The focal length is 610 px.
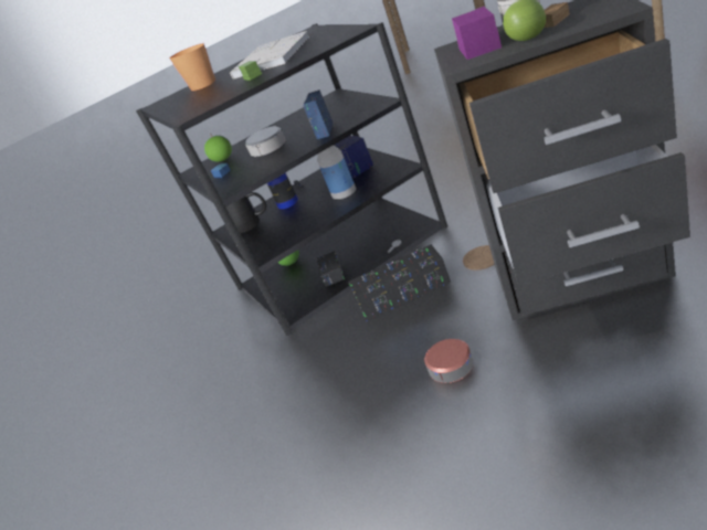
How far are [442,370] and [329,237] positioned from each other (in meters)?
0.691

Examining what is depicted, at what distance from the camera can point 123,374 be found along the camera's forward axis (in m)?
1.504

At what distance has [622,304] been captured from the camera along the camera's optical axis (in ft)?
3.593

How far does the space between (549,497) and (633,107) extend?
55.7cm

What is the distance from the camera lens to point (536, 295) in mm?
1118

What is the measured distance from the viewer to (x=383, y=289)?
1305 mm

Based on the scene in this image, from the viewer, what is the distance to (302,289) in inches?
59.30

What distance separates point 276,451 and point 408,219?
0.732 meters

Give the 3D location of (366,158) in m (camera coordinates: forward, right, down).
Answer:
(1.528, 0.032, -0.266)

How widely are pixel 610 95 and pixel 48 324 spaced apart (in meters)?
1.703

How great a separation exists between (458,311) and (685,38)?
1.437 m

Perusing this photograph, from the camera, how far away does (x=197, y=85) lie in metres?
1.346

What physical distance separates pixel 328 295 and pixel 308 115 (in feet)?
1.360

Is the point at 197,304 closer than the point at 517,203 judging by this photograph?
No

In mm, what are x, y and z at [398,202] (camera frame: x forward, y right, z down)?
(1736, 128, -177)

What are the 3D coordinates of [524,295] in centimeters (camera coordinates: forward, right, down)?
(111.8, 31.6, 5.6)

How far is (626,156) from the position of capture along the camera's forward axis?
1.030 meters

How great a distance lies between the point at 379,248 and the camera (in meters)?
1.535

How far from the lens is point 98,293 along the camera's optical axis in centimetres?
194.1
